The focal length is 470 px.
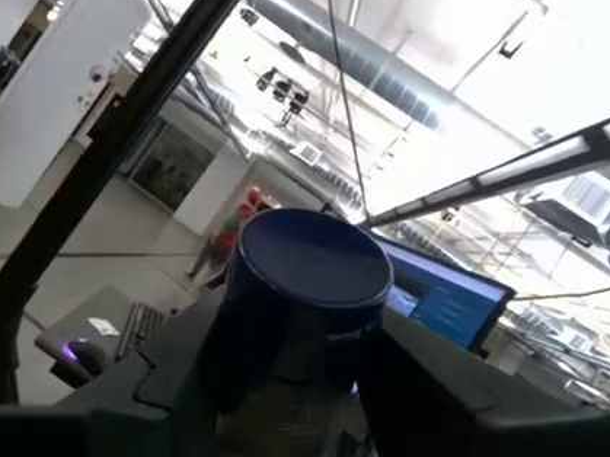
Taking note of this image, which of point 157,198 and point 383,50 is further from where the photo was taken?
point 157,198

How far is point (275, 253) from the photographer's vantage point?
0.290 feet

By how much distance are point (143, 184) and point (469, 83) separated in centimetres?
369.1

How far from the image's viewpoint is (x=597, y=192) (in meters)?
3.285

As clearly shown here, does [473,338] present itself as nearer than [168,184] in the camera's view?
Yes

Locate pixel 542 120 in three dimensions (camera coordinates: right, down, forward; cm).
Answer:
(157.4, -72.7, 339.9)

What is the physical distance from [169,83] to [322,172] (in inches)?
191.97

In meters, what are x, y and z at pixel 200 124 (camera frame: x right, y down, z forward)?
(-1.243, -1.226, 5.494)

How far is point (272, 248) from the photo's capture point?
9.0 centimetres

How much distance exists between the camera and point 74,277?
12.038 feet

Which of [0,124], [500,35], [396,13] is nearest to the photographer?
[500,35]

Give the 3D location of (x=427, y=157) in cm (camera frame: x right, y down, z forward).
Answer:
(110.0, -64.6, 452.3)

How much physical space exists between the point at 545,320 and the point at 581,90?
275.7 cm

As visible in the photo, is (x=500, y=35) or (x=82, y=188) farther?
(x=500, y=35)

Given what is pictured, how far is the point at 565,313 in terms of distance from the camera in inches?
196.42

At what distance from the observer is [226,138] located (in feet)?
17.875

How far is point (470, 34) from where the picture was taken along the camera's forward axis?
10.582ft

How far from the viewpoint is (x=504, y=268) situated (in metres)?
4.972

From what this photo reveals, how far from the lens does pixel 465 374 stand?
0.071 metres

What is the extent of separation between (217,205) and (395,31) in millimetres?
2766

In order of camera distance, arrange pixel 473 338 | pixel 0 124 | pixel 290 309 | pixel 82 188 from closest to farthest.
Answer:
1. pixel 290 309
2. pixel 82 188
3. pixel 473 338
4. pixel 0 124

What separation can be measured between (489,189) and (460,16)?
1.161 m

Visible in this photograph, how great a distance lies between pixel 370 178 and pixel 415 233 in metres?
0.741
